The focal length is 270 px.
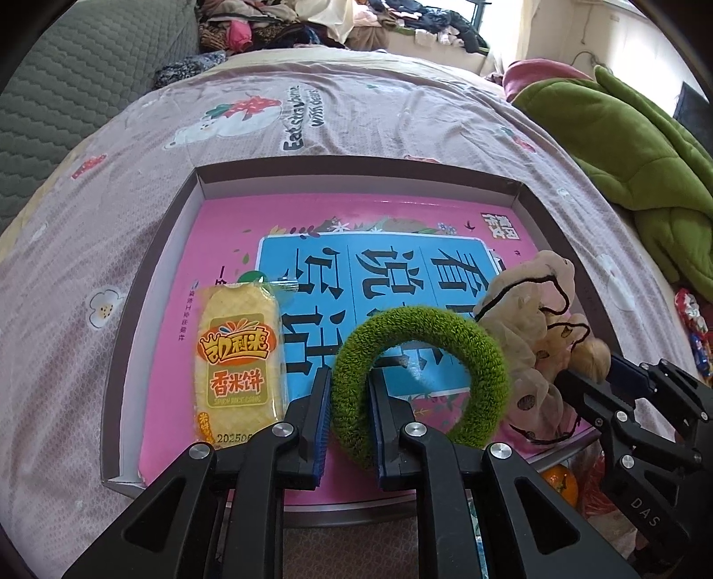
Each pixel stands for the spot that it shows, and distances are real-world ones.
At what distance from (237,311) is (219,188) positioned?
0.440 feet

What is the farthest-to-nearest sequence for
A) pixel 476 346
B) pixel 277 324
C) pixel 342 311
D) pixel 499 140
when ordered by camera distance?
pixel 499 140
pixel 342 311
pixel 277 324
pixel 476 346

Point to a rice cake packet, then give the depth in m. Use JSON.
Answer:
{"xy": [239, 361], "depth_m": 0.105}

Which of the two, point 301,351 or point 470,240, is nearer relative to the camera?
point 301,351

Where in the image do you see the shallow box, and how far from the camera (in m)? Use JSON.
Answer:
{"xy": [357, 171], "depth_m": 0.201}

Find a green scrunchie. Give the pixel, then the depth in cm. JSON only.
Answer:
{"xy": [424, 370], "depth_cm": 13.5}

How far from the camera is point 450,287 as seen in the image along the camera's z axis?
0.544ft

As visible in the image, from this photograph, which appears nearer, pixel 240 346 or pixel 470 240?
pixel 240 346

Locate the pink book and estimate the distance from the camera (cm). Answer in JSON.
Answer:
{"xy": [232, 249], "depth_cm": 16.8}

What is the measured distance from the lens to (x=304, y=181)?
199 mm

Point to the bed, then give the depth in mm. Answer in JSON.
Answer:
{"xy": [134, 178], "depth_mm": 206}

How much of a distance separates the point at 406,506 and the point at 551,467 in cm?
7.2

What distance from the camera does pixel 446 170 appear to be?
0.205m

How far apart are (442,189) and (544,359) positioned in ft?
0.531

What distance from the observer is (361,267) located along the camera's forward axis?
168 mm

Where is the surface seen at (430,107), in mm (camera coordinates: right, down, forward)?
(130, -328, 355)

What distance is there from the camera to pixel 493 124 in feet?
1.172

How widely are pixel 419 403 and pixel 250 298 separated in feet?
0.311

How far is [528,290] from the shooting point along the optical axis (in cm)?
10.8

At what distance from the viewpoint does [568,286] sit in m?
0.107

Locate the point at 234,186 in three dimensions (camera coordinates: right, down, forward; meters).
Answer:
(-0.094, -0.095, 0.191)

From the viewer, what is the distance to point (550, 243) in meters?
0.187
